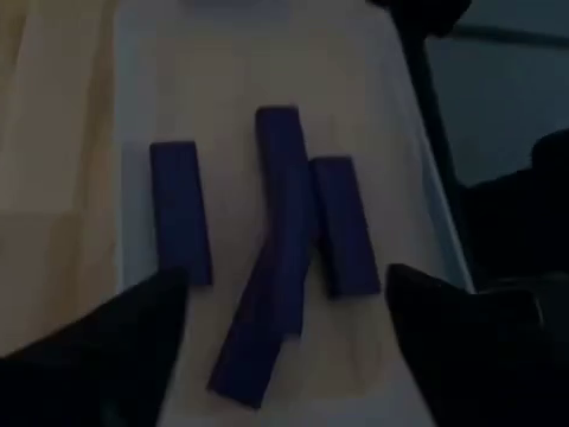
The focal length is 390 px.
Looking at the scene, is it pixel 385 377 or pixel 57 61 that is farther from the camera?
pixel 57 61

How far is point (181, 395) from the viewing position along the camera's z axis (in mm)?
167

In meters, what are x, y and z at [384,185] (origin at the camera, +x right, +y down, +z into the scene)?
(0.058, -0.016, 0.228)

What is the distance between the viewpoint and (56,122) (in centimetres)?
19.9

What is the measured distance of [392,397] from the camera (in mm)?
187

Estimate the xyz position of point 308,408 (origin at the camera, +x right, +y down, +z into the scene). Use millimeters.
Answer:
(11, 90, 177)

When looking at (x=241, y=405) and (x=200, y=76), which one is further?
(x=200, y=76)

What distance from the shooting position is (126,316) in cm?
7.2

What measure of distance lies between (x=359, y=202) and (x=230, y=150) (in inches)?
3.01

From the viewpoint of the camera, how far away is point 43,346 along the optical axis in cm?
6.1

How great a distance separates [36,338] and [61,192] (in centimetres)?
7.1

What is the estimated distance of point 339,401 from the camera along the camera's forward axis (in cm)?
18.1

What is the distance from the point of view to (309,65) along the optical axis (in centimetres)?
24.9

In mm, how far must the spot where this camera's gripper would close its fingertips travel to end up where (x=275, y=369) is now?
87

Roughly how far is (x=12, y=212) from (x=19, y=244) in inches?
0.69

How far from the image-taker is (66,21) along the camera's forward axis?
0.731 feet

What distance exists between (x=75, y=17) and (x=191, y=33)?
71 mm

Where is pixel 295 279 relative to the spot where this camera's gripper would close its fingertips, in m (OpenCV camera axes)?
(0.004, 0.009, 0.063)

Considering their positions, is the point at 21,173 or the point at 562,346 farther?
the point at 21,173

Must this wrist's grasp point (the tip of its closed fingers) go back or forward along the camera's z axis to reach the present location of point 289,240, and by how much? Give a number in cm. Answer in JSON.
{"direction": "forward", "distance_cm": 7.0}

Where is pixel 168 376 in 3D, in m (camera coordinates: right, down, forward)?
(-0.028, 0.039, 0.089)

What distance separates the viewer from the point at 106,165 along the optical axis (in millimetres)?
197

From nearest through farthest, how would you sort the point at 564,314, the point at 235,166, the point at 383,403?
the point at 564,314
the point at 383,403
the point at 235,166

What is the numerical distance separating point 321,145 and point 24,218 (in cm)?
16.4

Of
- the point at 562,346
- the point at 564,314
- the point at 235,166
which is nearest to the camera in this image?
the point at 562,346

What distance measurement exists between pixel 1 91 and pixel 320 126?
181 millimetres

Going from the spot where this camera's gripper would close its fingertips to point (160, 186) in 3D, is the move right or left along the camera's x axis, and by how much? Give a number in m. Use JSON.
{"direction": "left", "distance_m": 0.061}
